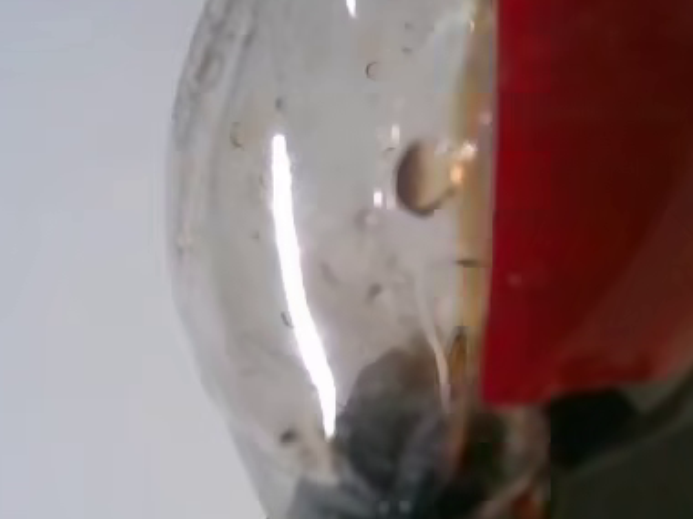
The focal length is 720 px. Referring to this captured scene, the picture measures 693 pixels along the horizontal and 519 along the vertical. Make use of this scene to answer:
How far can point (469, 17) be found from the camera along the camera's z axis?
0.158m

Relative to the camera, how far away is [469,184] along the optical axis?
14.7 cm

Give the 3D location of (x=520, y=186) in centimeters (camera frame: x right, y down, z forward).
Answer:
(3.5, -1.5, 14.4)

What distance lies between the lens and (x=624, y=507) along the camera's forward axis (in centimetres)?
6.8

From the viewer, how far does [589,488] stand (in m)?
0.068

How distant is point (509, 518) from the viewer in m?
0.060

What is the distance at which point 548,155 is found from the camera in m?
0.146

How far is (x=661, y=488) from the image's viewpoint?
7.3cm

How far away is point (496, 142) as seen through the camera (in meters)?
0.147

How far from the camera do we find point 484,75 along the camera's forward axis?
152 millimetres

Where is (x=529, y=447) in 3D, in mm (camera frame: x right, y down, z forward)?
(18, 18, 68)
